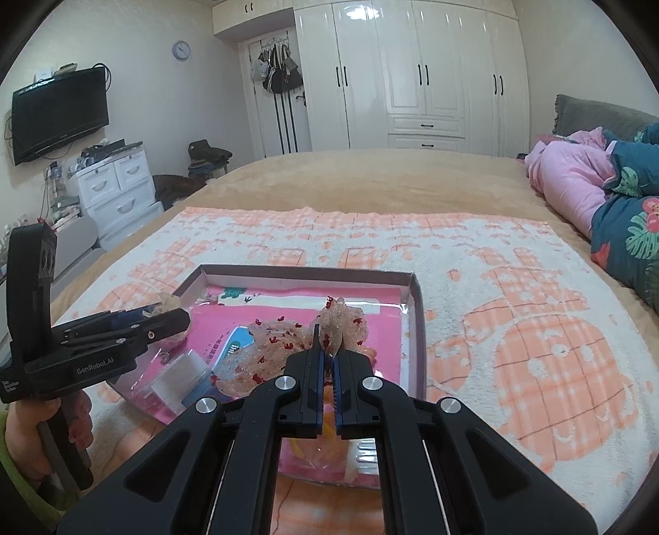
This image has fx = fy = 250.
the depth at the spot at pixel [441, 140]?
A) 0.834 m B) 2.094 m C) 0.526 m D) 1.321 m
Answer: B)
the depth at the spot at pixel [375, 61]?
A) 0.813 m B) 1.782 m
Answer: B)
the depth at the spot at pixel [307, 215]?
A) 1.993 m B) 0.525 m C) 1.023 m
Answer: B)
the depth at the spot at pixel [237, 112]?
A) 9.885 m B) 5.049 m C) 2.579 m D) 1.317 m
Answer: C)
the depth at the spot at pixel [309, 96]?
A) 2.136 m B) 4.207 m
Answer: A)
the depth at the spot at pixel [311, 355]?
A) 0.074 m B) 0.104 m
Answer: B)
